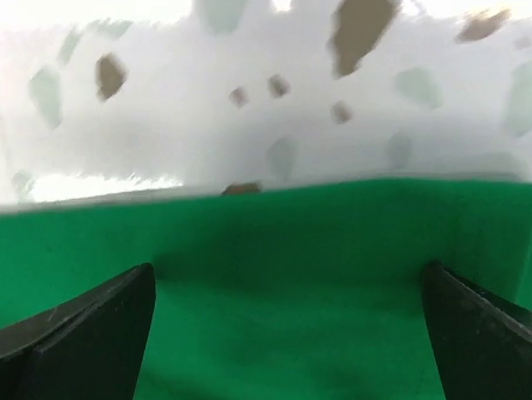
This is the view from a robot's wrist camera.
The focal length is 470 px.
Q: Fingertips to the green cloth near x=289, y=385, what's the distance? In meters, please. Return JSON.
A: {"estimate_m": 0.050}
